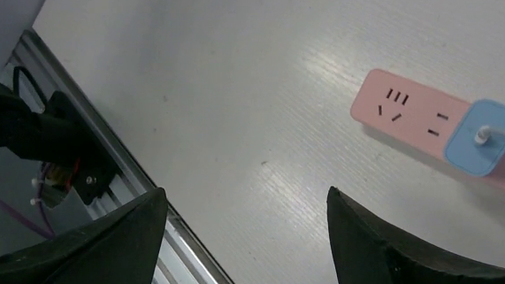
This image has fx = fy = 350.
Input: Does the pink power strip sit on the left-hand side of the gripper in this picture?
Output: no
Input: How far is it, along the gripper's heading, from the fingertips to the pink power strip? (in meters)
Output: ~0.103 m
